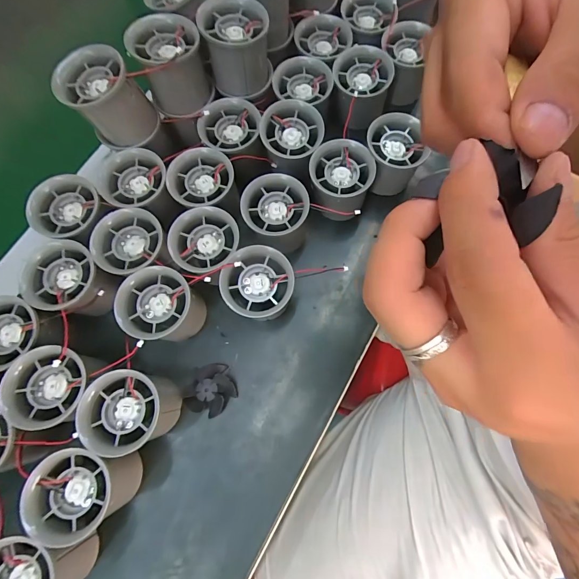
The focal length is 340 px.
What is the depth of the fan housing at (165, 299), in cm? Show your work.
Opposite edges: (113, 308), (206, 308)
Real size ≈ 7.7 cm
Size in pixels = 206 - 113 = 93 px
Distance from the camera = focal length * real size / size in pixels = 340 * 7.7 / 93 = 28.2 cm
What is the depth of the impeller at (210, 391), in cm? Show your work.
Opposite edges: (183, 391), (238, 391)
Real size ≈ 4.6 cm
Size in pixels = 238 - 183 = 55 px
Distance from the camera = focal length * real size / size in pixels = 340 * 4.6 / 55 = 28.4 cm
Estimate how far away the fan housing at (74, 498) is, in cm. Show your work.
Opposite edges: (35, 543), (136, 452)
Real size ≈ 9.7 cm
Size in pixels = sqrt((136 - 35)^2 + (543 - 452)^2) = 136 px
Distance from the camera = focal length * real size / size in pixels = 340 * 9.7 / 136 = 24.2 cm
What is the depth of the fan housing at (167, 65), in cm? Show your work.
Opposite edges: (144, 16), (199, 112)
Real size ≈ 9.5 cm
Size in pixels = sqrt((199 - 144)^2 + (112 - 16)^2) = 111 px
Distance from the camera = focal length * real size / size in pixels = 340 * 9.5 / 111 = 29.1 cm
